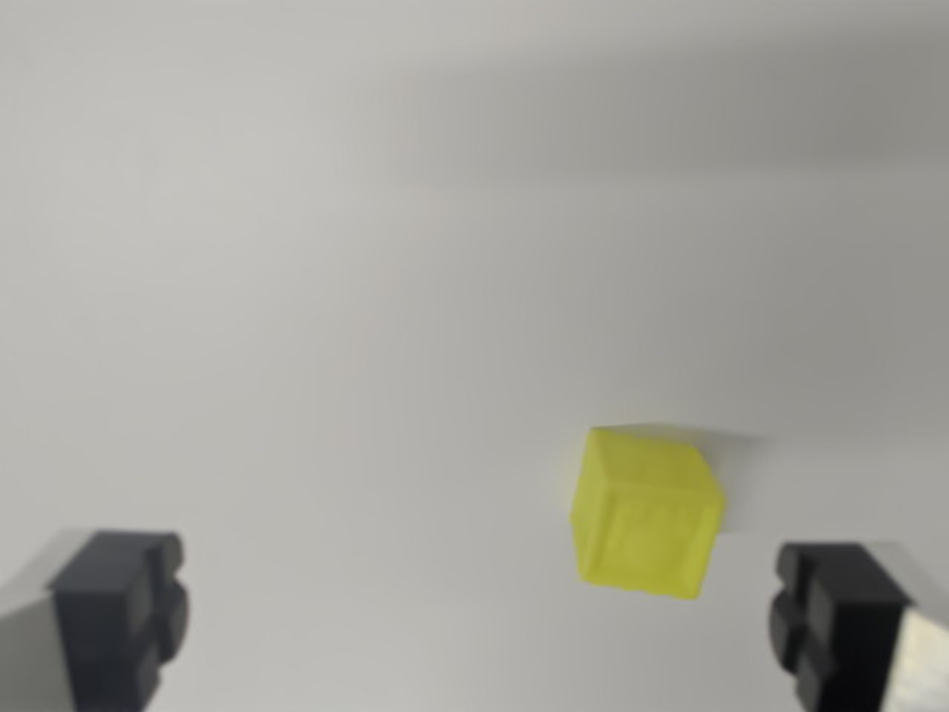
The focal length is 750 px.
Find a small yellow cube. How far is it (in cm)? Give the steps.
Location: (648, 512)
Opposite edges: (630, 589), (662, 437)
Apparent size = √((662 − 630)² + (589 − 437)²) = 155 px
Physical size ≈ 7.6 cm
Depth = focal length × physical size ÷ apparent size = 750 × 7.6 ÷ 155 = 36.8 cm
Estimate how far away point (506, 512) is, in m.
0.40
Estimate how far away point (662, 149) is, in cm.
33.2
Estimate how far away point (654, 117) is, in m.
0.33
